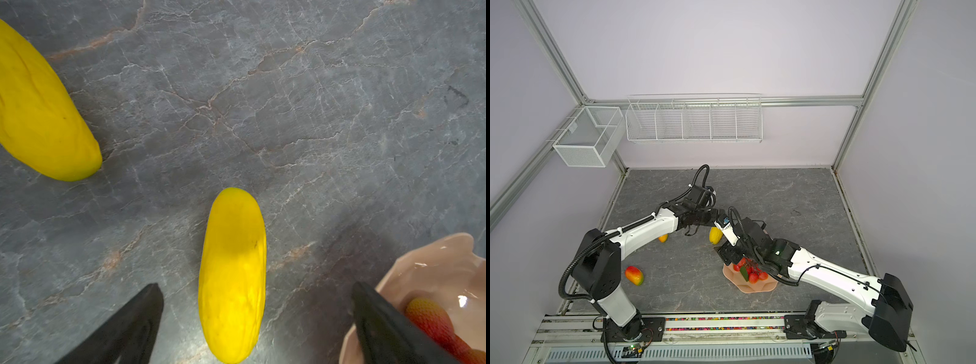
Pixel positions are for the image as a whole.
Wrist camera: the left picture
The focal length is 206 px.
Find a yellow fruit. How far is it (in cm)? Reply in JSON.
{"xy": [231, 274], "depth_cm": 14.3}
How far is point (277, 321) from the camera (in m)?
0.197
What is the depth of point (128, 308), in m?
0.075
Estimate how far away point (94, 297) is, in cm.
16.3
